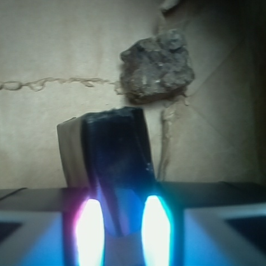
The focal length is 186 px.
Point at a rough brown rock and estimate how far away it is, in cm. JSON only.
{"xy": [157, 65], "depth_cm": 7.9}
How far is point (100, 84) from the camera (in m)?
0.103
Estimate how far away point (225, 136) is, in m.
0.102
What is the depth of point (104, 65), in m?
0.103
